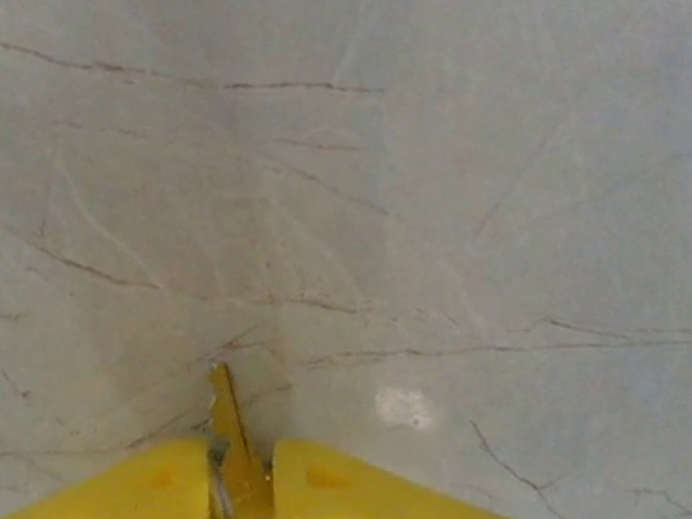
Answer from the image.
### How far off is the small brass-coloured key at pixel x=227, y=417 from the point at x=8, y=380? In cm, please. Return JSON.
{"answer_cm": 2.7}

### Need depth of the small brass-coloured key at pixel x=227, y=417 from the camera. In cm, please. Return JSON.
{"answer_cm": 9.2}

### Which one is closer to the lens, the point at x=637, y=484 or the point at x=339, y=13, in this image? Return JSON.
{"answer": "point at x=339, y=13"}

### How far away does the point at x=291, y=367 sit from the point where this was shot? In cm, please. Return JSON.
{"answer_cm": 9.1}

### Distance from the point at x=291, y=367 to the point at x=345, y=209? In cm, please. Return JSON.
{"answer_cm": 2.1}

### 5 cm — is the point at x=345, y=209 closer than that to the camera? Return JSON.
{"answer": false}

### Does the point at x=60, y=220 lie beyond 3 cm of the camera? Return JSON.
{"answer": true}

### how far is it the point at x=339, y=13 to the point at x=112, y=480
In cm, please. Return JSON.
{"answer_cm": 5.5}

